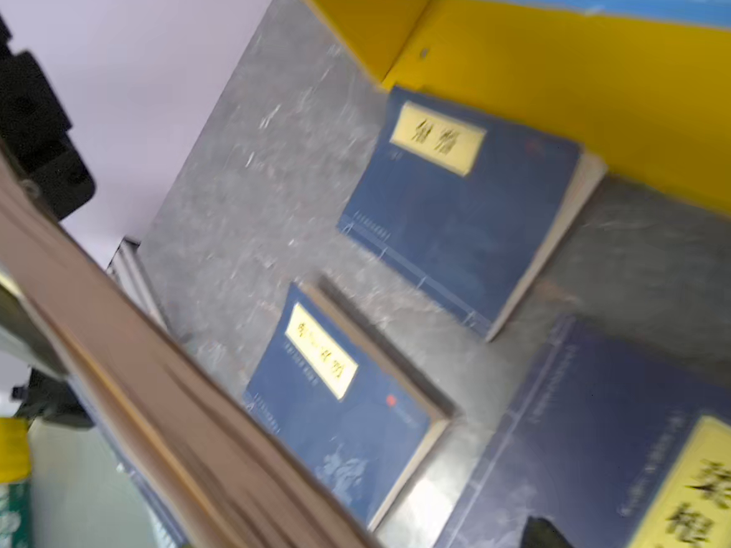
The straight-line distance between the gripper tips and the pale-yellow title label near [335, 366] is 0.25 m.
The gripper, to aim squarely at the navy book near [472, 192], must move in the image up.
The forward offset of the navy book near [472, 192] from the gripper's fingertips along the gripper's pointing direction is 0.25 m.
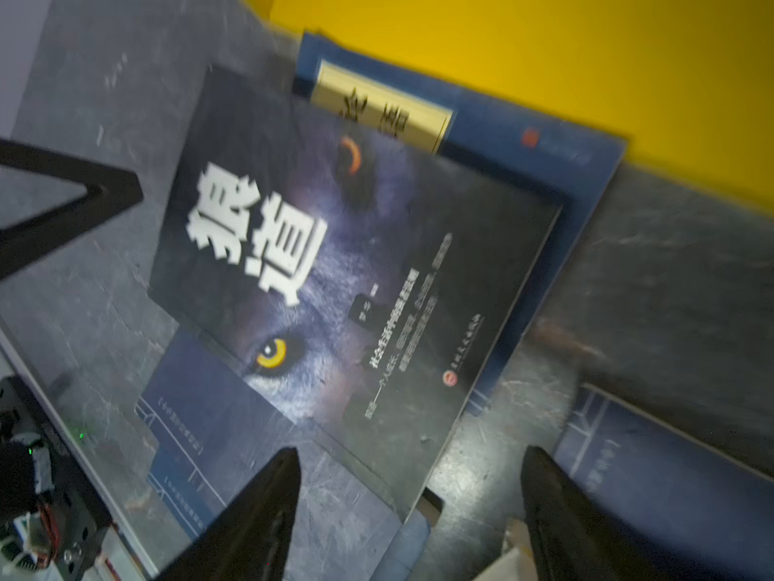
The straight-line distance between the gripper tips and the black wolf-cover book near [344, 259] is 0.10 m.
